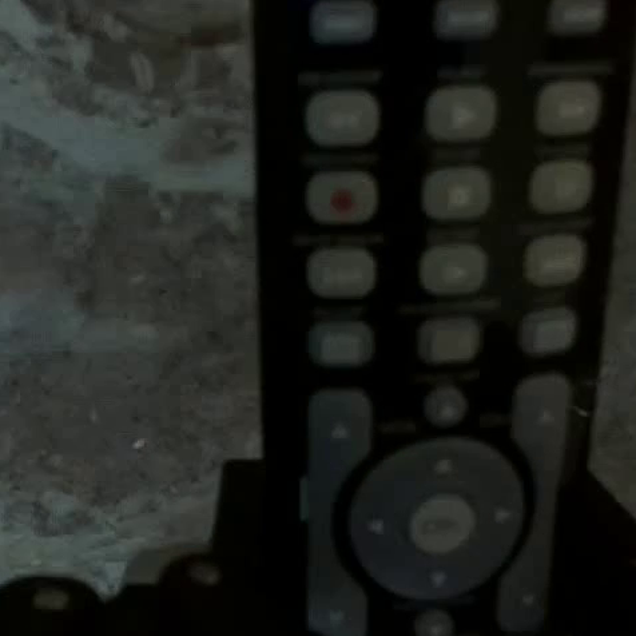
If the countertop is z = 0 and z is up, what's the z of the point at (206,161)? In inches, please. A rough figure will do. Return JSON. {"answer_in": 0}
